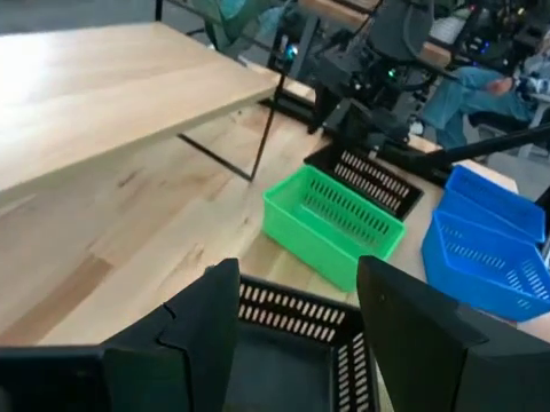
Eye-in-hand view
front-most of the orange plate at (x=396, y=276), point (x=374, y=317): no orange plate in this image
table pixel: (x=398, y=32)
